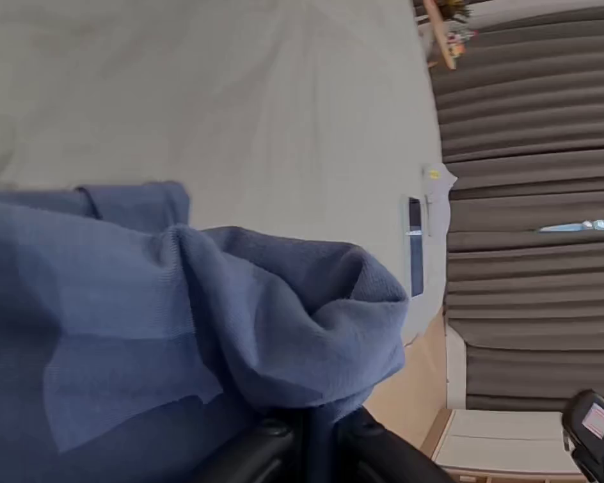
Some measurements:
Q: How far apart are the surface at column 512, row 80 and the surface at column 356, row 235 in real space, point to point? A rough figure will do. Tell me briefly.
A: About 2.9 metres, straight-line.
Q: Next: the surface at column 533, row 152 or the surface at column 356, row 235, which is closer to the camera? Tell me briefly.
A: The surface at column 356, row 235, by the look of it.
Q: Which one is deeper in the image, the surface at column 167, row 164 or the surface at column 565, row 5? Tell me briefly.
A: The more distant is the surface at column 565, row 5.
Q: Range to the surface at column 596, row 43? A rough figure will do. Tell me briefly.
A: About 2.0 metres from the camera.
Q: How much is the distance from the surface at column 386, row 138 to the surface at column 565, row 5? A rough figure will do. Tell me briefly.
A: Somewhere around 3.2 metres.
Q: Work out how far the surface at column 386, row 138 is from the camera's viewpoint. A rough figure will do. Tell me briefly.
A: Looks like 0.4 metres.
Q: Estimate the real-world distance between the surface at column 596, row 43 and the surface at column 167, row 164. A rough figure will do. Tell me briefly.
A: Approximately 3.4 metres.
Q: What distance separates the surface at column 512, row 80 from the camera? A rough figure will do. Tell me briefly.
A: It's about 2.4 metres away.
